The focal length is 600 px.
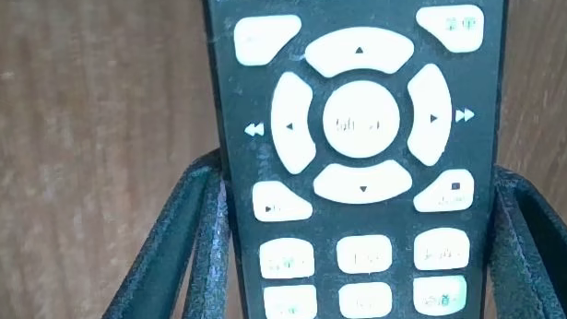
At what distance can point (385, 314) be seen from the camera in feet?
0.37

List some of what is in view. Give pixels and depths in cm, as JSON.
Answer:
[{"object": "black remote control", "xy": [360, 122], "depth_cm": 10.2}, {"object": "open drawer", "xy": [43, 85], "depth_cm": 19.0}]

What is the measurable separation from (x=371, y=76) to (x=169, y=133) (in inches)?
4.20

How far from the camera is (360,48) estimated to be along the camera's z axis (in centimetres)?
9.8

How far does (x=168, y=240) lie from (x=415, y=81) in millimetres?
48

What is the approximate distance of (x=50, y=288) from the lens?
23.0cm

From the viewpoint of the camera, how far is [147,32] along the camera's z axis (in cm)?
17.8

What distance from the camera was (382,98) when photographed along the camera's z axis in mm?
100

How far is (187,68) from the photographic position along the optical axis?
18.2cm

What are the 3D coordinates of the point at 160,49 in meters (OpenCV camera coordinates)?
(-0.036, -0.032, 0.180)

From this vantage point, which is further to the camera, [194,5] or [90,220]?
[90,220]

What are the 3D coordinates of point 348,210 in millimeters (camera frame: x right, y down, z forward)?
(12, 9, 107)

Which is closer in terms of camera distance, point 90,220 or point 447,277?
point 447,277

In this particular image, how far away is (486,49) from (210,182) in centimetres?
5.3

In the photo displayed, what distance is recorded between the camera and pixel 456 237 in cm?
10.8

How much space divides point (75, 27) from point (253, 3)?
101 mm

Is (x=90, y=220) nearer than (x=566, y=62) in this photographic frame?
No

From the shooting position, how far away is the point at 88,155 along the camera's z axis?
0.658ft
